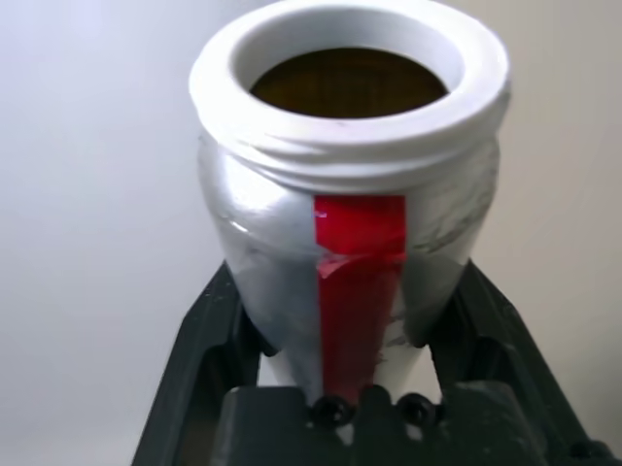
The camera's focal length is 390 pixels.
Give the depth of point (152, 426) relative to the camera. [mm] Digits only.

65

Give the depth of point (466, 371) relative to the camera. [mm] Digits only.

82

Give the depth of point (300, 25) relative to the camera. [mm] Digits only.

71

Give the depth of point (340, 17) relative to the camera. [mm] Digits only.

71

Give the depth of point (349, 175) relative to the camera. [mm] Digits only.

52

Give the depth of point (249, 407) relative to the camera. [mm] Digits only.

62

